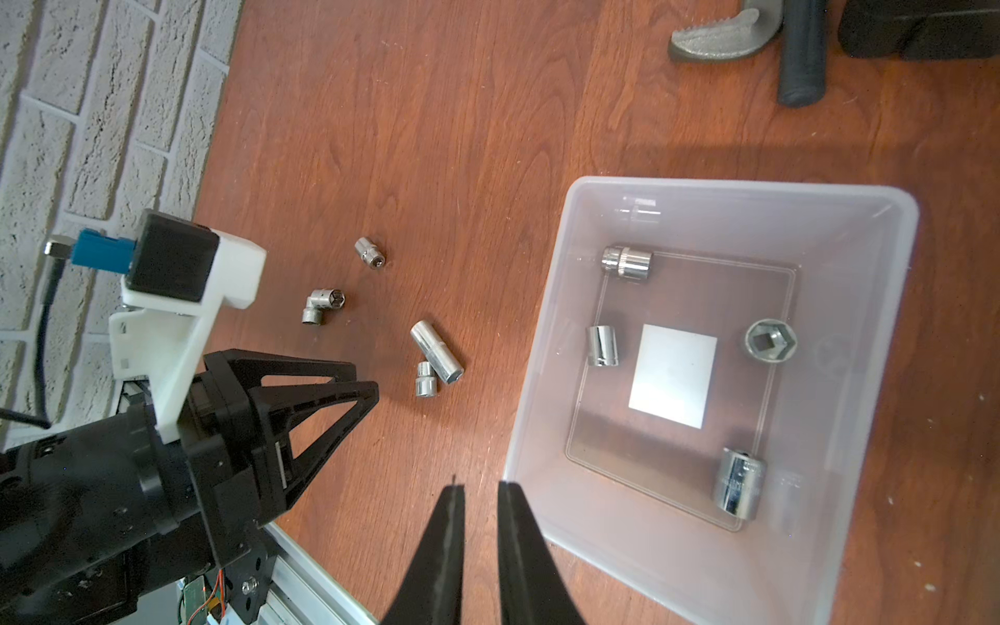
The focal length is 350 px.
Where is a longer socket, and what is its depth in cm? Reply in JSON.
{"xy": [449, 370], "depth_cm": 24.7}
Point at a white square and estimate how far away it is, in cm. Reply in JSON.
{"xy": [672, 378], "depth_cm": 19.0}
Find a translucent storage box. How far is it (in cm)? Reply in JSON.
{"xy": [797, 254], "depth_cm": 16.2}
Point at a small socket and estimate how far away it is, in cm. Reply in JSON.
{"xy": [366, 248], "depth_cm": 30.5}
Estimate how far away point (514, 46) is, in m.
0.273
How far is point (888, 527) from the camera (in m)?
0.150
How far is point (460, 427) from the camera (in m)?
0.252
